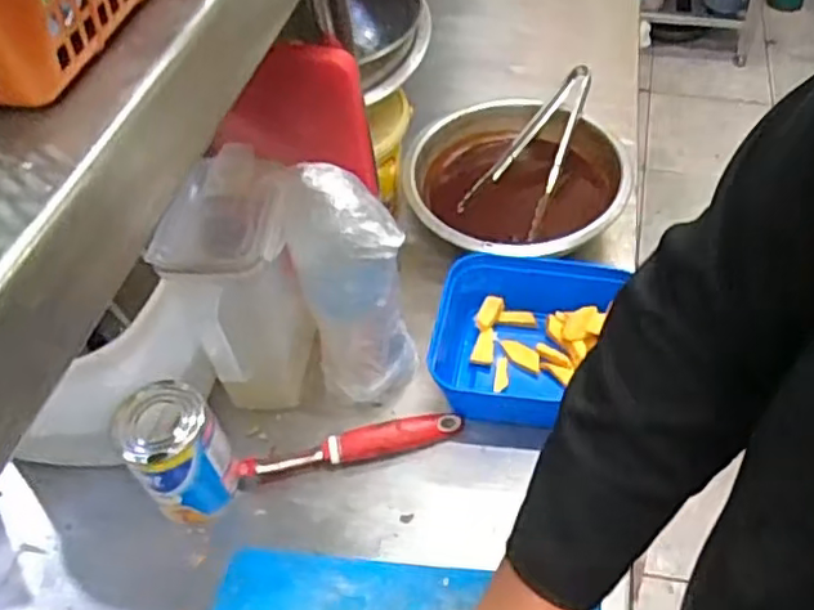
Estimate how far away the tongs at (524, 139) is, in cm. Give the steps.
Opposite edges: (590, 71), (526, 238)
Physical size: about 21.0 cm
Size in pixels = sqrt((590 - 526)^2 + (238 - 71)^2) = 179 px
Focal length: about 760 px
Depth = focal length * physical size / size in pixels = 760 * 21.0 / 179 = 89.2 cm
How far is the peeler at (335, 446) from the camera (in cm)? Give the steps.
Opposite edges: (232, 472), (463, 423)
Physical size: about 21.4 cm
Size in pixels = sqrt((463 - 232)^2 + (472 - 423)^2) = 236 px
Depth = focal length * physical size / size in pixels = 760 * 21.4 / 236 = 68.9 cm
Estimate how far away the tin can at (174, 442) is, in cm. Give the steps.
Opposite edges: (143, 386), (213, 517)
Physical size: about 12.2 cm
Size in pixels = sqrt((213 - 143)^2 + (517 - 386)^2) = 149 px
Depth = focal length * physical size / size in pixels = 760 * 12.2 / 149 = 62.2 cm
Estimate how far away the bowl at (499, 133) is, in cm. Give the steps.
Opposite edges: (401, 180), (633, 180)
Physical size: about 26.7 cm
Size in pixels = 633 - 401 = 232 px
Depth = focal length * physical size / size in pixels = 760 * 26.7 / 232 = 87.5 cm
